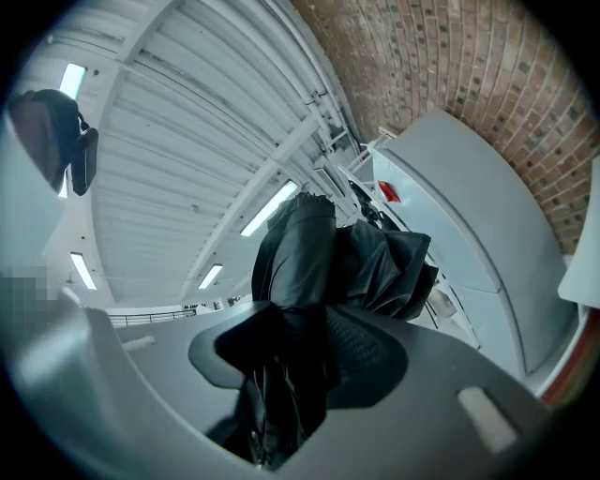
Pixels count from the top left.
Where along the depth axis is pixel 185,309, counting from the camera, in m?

approximately 4.540 m

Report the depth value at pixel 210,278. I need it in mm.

approximately 2800 mm

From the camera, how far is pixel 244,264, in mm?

approximately 3662 mm

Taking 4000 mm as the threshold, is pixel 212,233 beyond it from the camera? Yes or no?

no

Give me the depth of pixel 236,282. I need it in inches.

approximately 168.0 in

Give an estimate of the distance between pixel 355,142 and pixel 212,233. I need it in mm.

approximately 2757 mm

